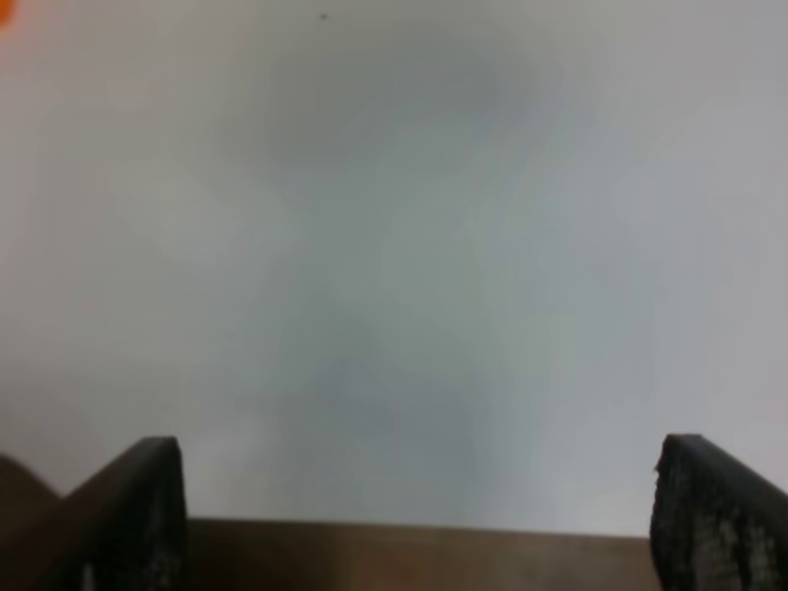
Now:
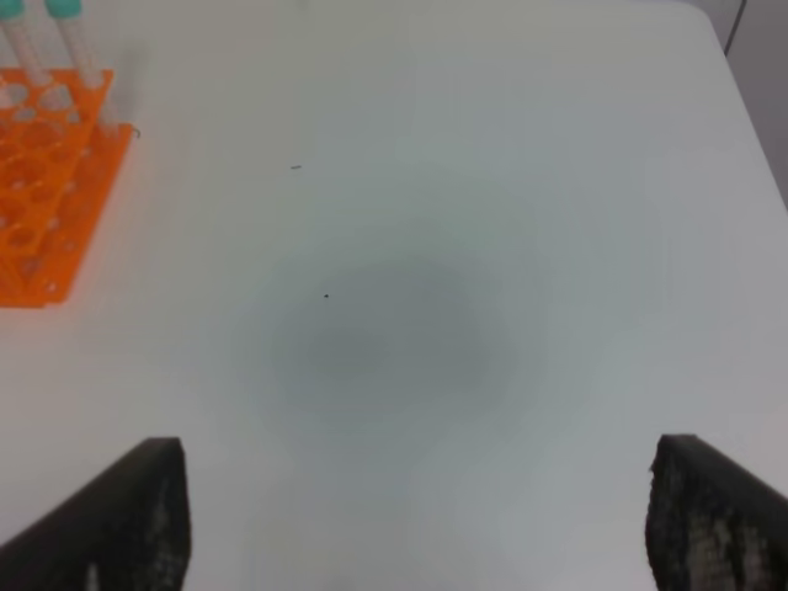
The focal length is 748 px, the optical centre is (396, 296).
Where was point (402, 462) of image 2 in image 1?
[409, 230]
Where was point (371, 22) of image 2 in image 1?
out of view
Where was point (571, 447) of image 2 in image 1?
[601, 214]
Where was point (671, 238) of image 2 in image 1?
out of view
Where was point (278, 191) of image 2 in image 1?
out of view
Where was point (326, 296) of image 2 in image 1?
[320, 19]
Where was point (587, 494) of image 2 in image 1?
[613, 267]
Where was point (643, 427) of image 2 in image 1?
[686, 191]
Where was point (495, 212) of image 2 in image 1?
out of view
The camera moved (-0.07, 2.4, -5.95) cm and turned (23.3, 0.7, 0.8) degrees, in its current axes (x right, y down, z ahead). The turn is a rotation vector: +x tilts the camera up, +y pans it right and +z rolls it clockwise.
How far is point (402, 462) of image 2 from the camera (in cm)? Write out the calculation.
Match in image 1: (409, 230)
Lens distortion: small
Corrected for the turn = (409, 230) rotated by (-23.3, -0.7, -0.8) degrees = (401, 543)
Disparity in y = 543 - 462 = 81 px
Pixels from centre = 543 - 296 = 247 px
Depth = (focal length * move down - pixels from centre * move ahead) / disparity = (748 * 2.4 - 247 * (-5.95)) / 81 = (1795.2 - (-1469.65)) / 81 = 3264.85 / 81 = 40.3 cm
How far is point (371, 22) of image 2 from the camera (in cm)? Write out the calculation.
Match in image 1: out of view, so can't triangulate
Estimated depth: about 66.6 cm
